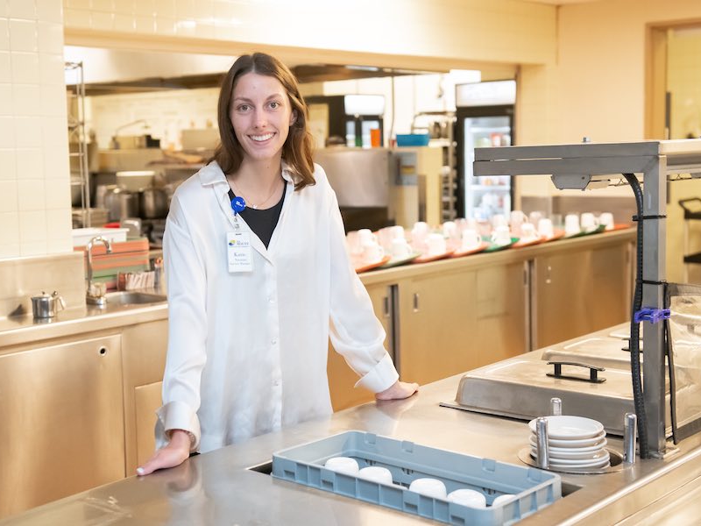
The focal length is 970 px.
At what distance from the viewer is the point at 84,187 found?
541 centimetres

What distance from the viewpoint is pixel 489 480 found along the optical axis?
1908 mm

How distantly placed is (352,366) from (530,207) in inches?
199

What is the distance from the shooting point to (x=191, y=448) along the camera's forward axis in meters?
2.36

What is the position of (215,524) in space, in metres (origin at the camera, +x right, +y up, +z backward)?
(-0.24, -0.47, -1.73)

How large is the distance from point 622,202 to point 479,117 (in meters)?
1.27

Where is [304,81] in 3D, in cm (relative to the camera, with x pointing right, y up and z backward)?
(-30, 118, -626)

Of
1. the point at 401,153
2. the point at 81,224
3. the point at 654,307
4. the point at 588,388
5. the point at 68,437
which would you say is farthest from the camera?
the point at 401,153

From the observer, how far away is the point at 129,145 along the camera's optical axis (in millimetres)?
6039

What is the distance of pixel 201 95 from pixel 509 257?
2.16 meters

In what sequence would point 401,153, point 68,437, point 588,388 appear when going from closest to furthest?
1. point 588,388
2. point 68,437
3. point 401,153

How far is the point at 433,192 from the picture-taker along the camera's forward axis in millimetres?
6873

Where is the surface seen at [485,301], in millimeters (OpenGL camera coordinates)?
(819, -231, -5862)

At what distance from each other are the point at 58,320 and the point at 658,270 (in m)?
2.43

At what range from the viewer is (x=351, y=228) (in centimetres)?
696

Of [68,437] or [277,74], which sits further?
[68,437]

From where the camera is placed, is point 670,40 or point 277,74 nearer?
point 277,74

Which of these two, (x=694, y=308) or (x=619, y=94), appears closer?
(x=694, y=308)

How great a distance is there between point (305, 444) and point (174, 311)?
53cm

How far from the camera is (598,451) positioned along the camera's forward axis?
199 centimetres

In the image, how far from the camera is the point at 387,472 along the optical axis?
194cm

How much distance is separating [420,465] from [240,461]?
395mm

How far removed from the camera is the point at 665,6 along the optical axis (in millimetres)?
6982
